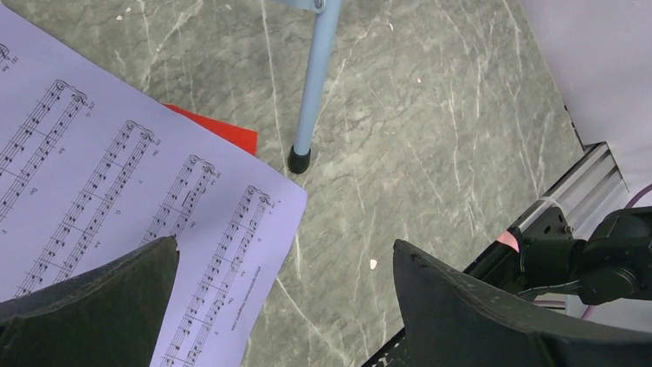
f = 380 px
Looking down the gripper's axis, the fingertips are behind the white page at 50,131 by 119 millimetres.
With respect to the gripper tips, the lateral displacement of the white page at 50,131 is 168 millimetres left.
